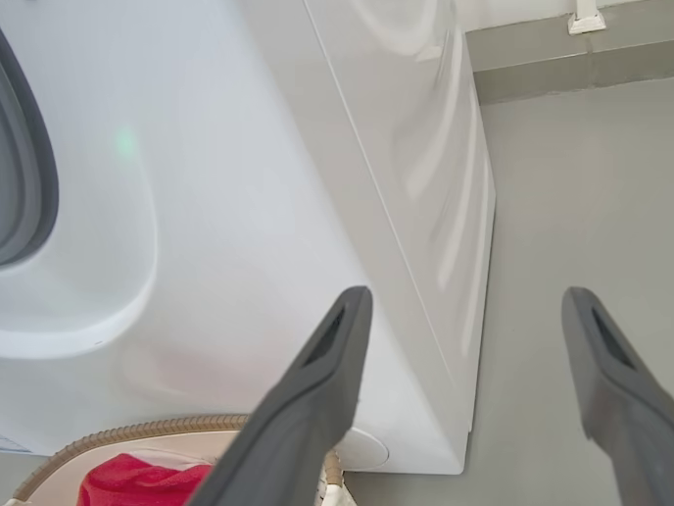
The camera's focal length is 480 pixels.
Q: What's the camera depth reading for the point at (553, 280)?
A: 0.498 metres
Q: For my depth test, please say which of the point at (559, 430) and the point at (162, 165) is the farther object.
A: the point at (559, 430)
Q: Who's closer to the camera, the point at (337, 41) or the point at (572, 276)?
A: the point at (337, 41)
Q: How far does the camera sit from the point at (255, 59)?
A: 0.178 metres
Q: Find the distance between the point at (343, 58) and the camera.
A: 0.230 metres
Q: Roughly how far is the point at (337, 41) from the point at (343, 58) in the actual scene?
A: 0.008 metres
